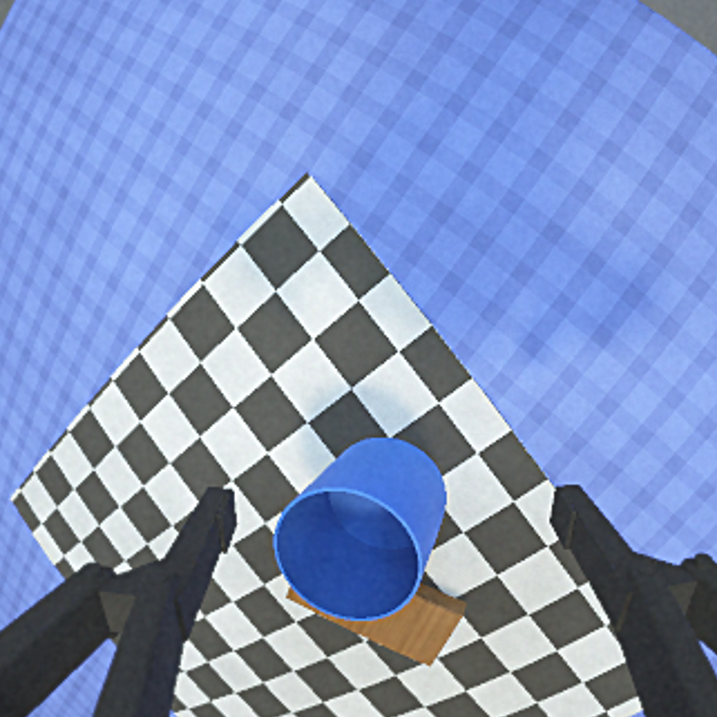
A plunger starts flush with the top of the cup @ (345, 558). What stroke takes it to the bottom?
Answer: 2 inches
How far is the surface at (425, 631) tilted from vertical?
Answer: 90 deg
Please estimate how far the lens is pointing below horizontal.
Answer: 70 deg
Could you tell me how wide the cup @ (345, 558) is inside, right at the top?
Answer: 2 inches
